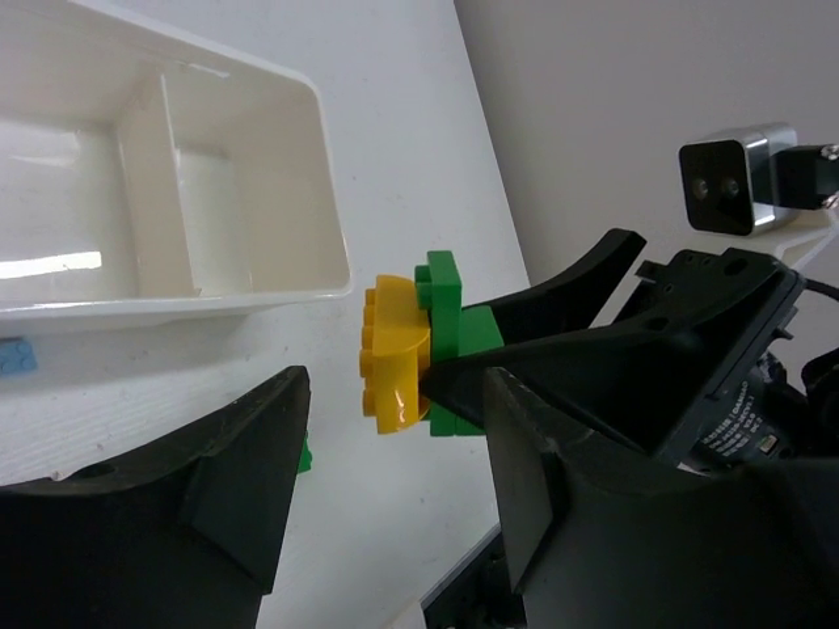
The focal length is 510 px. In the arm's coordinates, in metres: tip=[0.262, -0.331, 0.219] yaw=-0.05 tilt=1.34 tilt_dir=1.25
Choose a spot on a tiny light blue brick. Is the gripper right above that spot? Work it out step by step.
Tiny light blue brick: at (21, 361)
Where the gripper would land: (125, 434)
Offset right in the picture ~ -0.057 m
Offset up in the picture ~ 0.030 m
Picture right, in the arm's axes = (cos(yaw), sin(yaw)) = (cos(-0.05), sin(-0.05)) = (0.999, -0.050)
Picture up, in the arm's axes = (-sin(yaw), cos(yaw)) = (0.050, 0.999)
Move = offset right * picture right + offset up * picture up = -0.057 * (0.999, -0.050) + 0.030 * (0.050, 0.999) = (-0.055, 0.033) m
New position = tip + move = (0.262, -0.331) + (-0.055, 0.033) = (0.207, -0.298) m
Length of the move = sqrt((-0.055)**2 + 0.033**2) = 0.064 m
Lined up (within 0.02 m)? 0.064 >= 0.02, so no
